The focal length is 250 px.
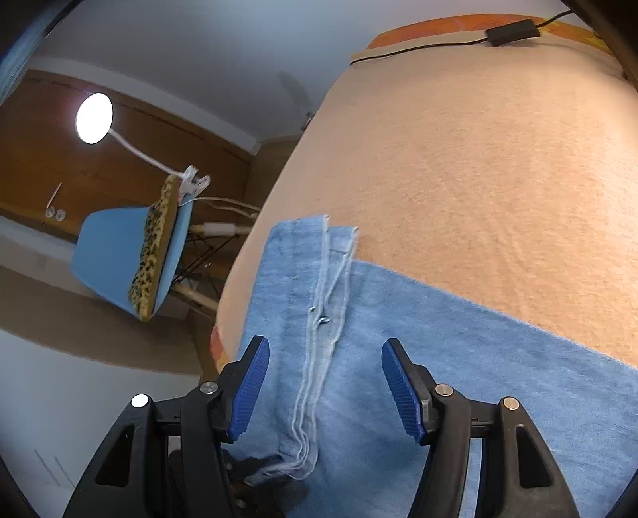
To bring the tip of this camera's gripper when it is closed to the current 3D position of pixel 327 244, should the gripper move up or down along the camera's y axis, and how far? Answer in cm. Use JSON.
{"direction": "up", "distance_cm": 6.0}

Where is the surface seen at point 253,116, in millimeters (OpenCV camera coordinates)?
(-305, -729, 936)

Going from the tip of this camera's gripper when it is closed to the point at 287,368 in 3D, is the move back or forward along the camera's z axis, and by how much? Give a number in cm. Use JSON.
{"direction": "forward", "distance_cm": 4.7}

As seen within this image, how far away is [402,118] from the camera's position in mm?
175

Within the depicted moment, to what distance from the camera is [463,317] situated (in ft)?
0.373

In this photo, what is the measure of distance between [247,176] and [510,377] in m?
1.522

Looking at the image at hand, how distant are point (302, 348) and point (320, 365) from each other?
1.8 centimetres

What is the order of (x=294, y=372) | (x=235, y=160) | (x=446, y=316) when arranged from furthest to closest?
(x=235, y=160) → (x=294, y=372) → (x=446, y=316)

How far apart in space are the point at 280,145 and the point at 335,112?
3.177 feet

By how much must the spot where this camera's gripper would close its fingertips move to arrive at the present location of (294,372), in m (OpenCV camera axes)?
(-0.020, 0.035, 0.040)

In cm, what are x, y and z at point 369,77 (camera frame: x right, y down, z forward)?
(6.1, -24.4, 22.9)

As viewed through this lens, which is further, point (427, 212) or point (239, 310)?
point (239, 310)

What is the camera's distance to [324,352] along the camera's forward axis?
166 millimetres

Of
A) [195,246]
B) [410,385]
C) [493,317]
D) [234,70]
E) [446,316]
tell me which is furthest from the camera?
[195,246]

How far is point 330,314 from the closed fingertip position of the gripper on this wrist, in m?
0.045

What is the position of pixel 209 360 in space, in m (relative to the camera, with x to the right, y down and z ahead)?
(-0.583, 0.459, 1.160)

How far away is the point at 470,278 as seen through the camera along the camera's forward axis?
116 millimetres

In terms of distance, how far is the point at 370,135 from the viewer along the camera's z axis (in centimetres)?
19.9

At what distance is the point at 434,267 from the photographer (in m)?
0.133

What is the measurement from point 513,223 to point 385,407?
5.10 inches

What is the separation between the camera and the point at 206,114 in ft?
3.665

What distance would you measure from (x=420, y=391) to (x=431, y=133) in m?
0.175

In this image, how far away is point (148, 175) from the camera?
101.9cm

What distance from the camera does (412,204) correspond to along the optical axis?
0.506 ft

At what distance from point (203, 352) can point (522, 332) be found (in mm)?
1421

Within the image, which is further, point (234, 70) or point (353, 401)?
point (234, 70)

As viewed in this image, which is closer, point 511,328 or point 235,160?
point 511,328
